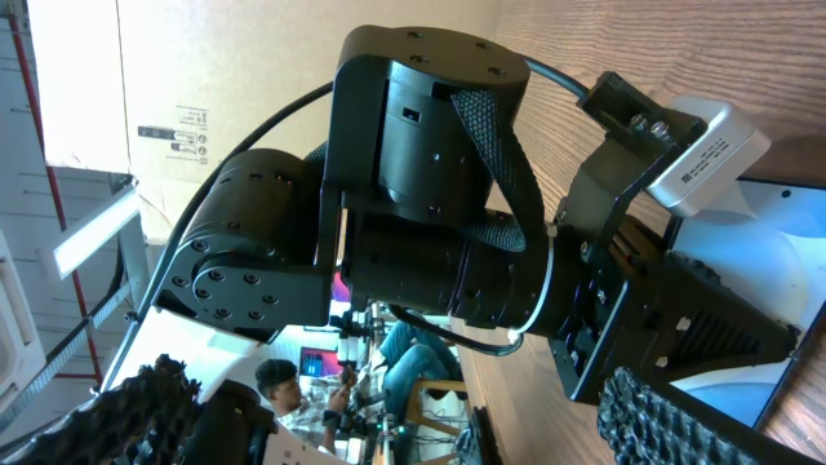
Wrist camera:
- delta to the white adapter located at (732, 144) (gripper frame): 12 centimeters to the right, 4 centimeters up and 8 centimeters forward
